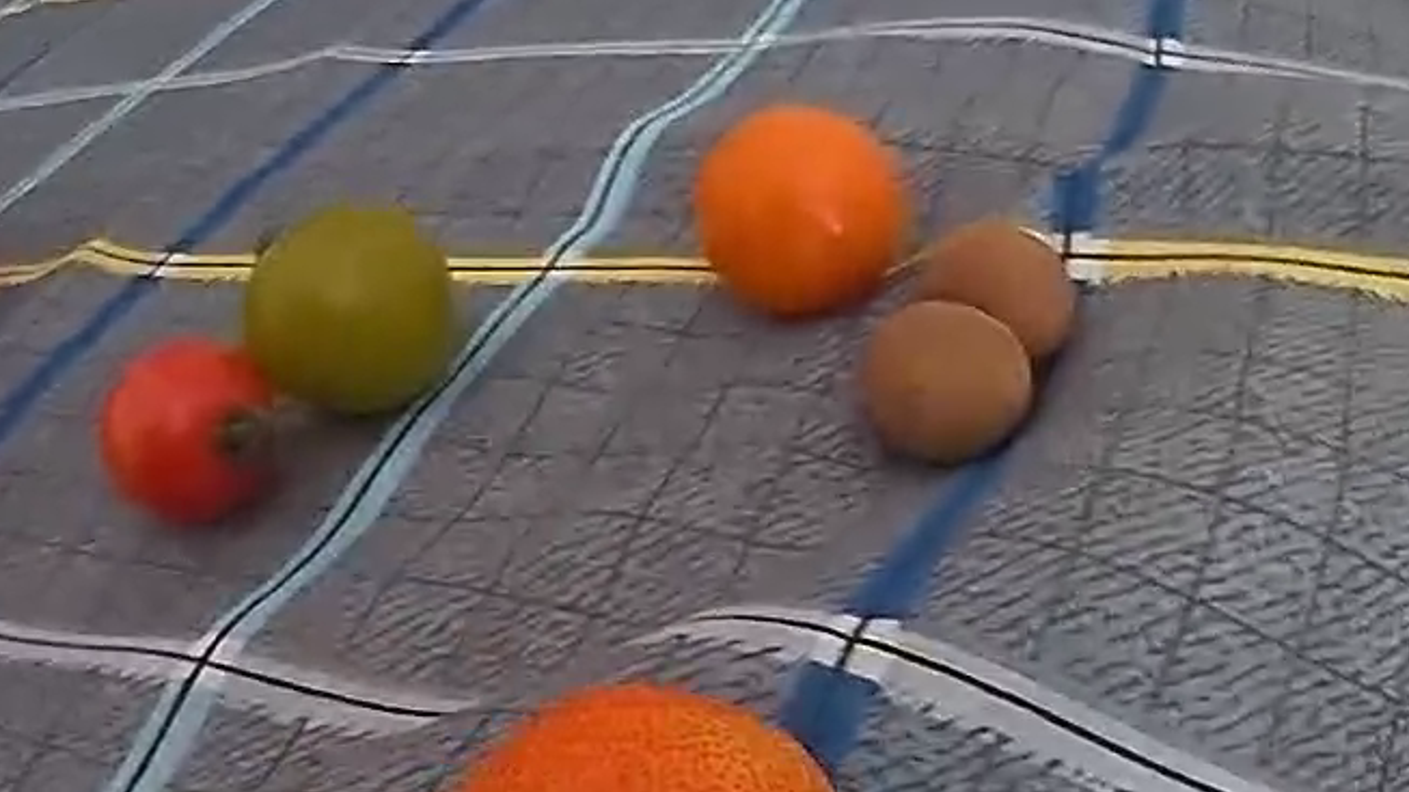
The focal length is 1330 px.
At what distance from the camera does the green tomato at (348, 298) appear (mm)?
About 215 mm
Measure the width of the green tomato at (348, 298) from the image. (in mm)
About 36 mm
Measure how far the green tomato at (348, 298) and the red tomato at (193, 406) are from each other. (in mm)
About 32 mm
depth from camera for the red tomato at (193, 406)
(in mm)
About 208 mm
